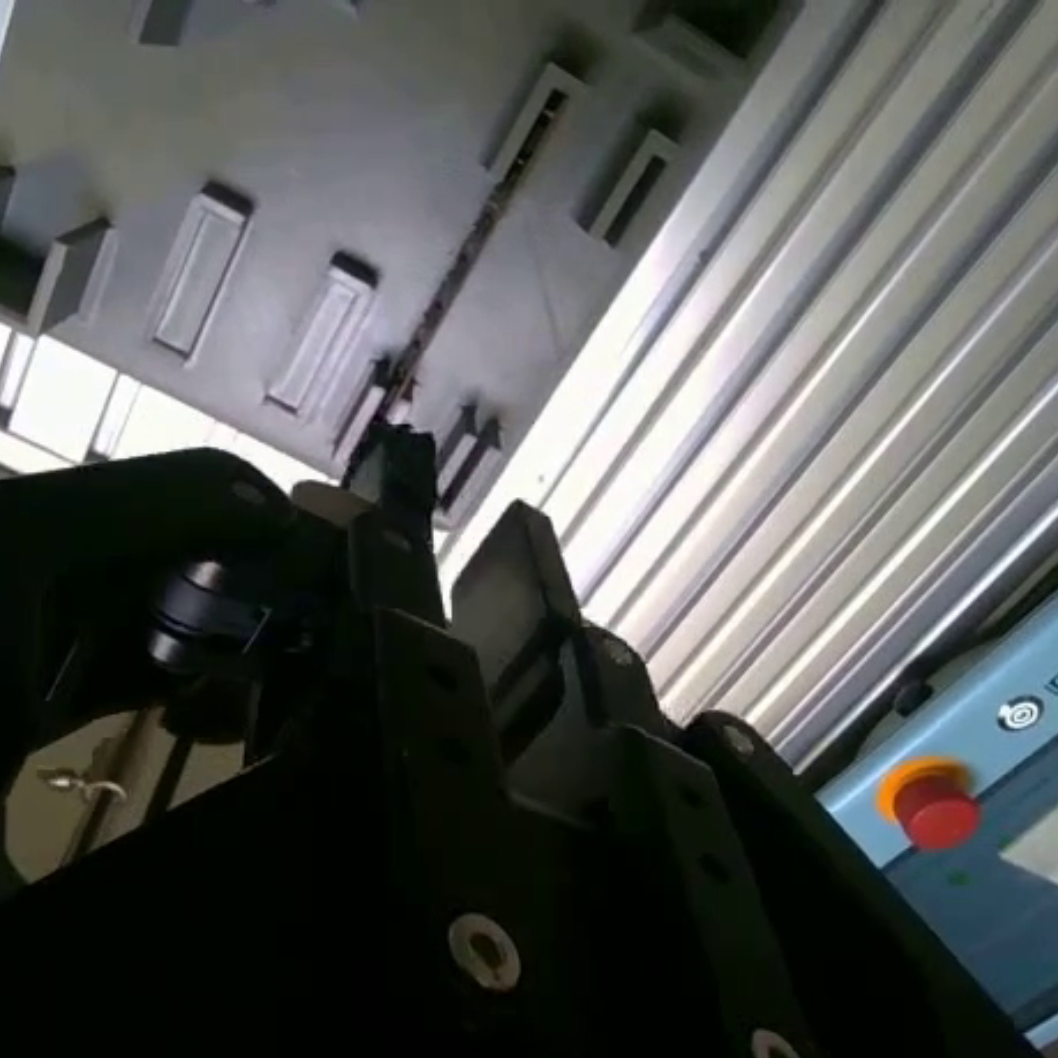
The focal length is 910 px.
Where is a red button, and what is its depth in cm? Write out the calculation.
Position in the image: (939, 817)
Edge pixels: (910, 782), (962, 841)
Span in pixels = √((962 − 910)² + (841 − 782)²) = 79 px
Actual span ≈ 3.0 cm
Depth = focal length × actual span ÷ span in pixels = 910 × 3.0 ÷ 79 = 34.6 cm
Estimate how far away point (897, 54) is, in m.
0.280
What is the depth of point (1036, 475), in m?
0.346
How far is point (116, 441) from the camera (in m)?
0.350
